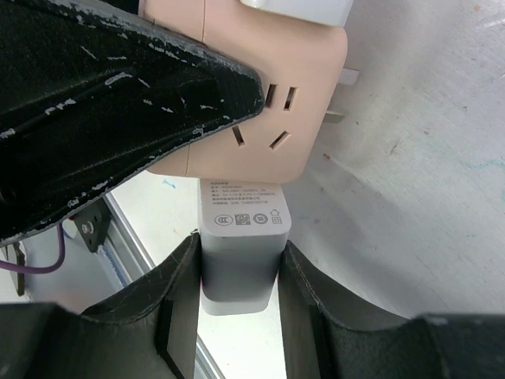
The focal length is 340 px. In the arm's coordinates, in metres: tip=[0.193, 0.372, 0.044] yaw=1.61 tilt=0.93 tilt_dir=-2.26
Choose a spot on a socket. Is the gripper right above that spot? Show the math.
Socket: at (297, 55)
Where the gripper would land: (292, 225)
Gap right in the image ≈ 0.036 m
Gap up in the image ≈ 0.074 m
Image right, in the arm's axes = (cos(yaw), sin(yaw)) = (cos(1.61), sin(1.61)) = (-0.039, 0.999)
Image up, in the arm's axes = (-sin(yaw), cos(yaw)) = (-0.999, -0.039)
Move = gap right × image right + gap up × image up = 0.036 × (-0.039, 0.999) + 0.074 × (-0.999, -0.039) = (-0.075, 0.033) m
Goal = tip + move = (0.193, 0.372) + (-0.075, 0.033) = (0.118, 0.405) m
Distance to move = √((-0.075)² + 0.033²) = 0.082 m
Lined up (within 0.02 m)? 0.082 ≥ 0.02, so no
